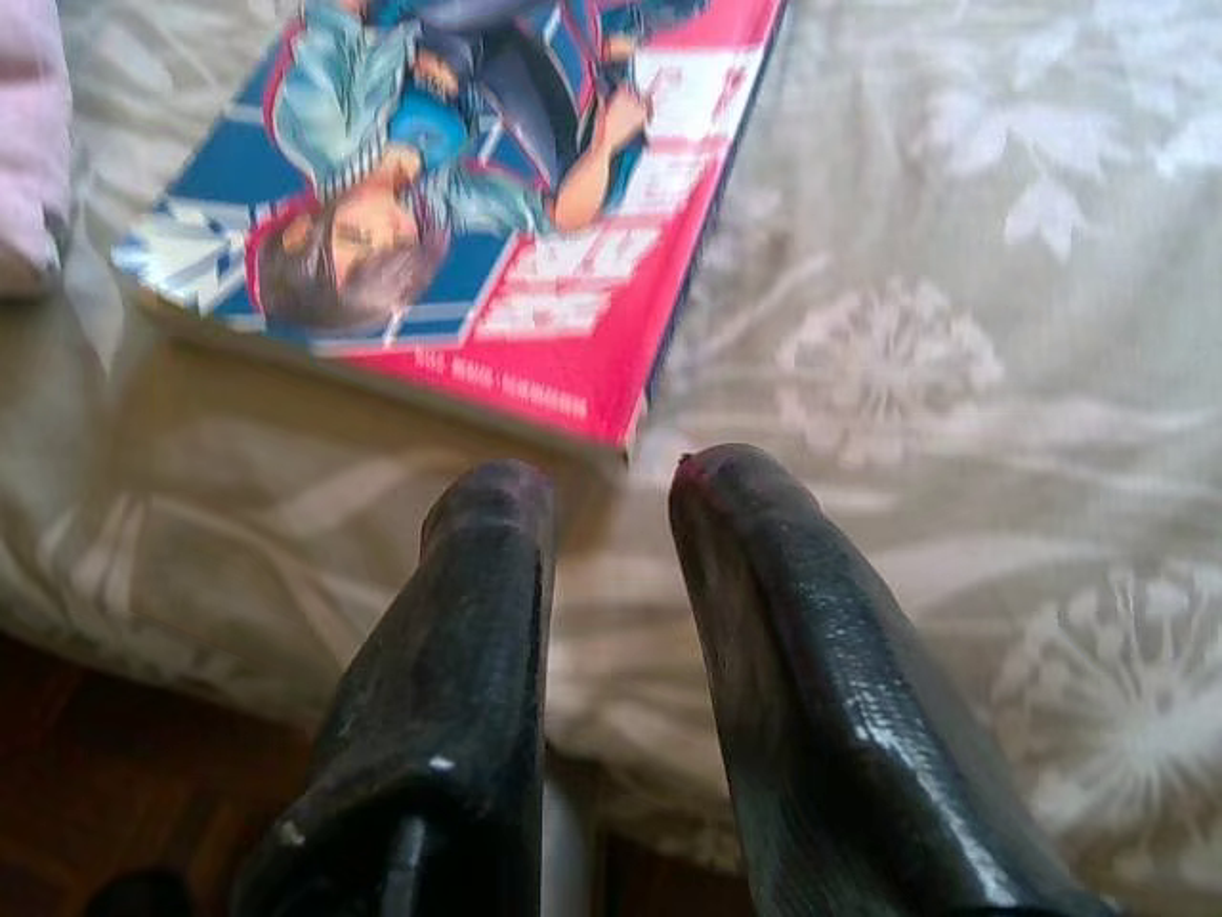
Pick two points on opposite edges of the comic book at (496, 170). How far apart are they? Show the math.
True size ~ 14.7 cm
Edges: (237, 95), (700, 230)
Size in the image = sqrt((700 - 237)**2 + (230 - 95)**2) = 482 px
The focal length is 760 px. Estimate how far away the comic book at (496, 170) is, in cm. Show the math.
Depth = focal length * true size / size in the image = 760 * 14.7 / 482 = 23.2 cm
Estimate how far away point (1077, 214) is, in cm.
23.8
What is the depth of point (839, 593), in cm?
6.3
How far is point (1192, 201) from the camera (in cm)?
24.0
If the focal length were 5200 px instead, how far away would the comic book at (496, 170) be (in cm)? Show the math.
Depth = focal length * true size / size in the image = 5200 * 14.7 / 482 = 158.6 cm
